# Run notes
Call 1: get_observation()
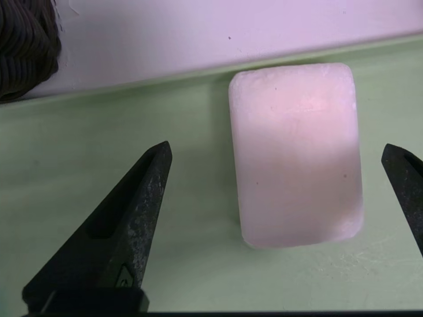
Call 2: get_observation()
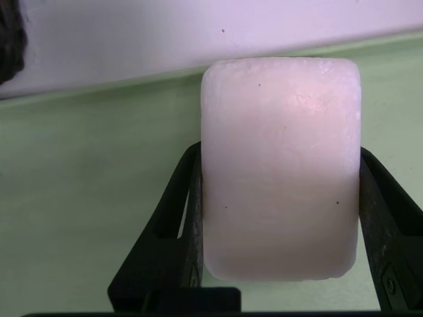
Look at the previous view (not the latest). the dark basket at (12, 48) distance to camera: 4.3 inches
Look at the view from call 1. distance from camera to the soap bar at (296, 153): 5.3 inches
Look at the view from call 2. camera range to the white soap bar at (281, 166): 4.4 inches
